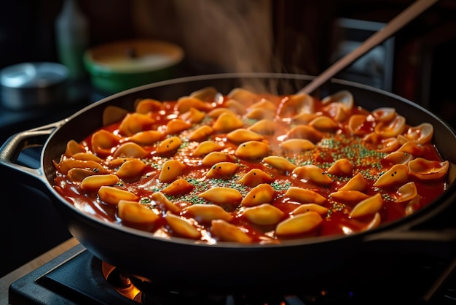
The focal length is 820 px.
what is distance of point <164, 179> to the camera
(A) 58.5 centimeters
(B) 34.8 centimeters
A
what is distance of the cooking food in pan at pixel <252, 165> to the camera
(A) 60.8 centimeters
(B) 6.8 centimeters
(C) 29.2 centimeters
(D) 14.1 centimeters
A
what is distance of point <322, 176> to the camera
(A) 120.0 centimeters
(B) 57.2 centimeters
B
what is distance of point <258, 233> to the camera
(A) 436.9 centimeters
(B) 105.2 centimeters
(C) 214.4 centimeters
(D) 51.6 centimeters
D
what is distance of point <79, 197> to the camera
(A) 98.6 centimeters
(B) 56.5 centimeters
B
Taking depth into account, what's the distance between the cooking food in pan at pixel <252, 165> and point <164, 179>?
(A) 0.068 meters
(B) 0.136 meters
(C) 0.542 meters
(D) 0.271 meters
A
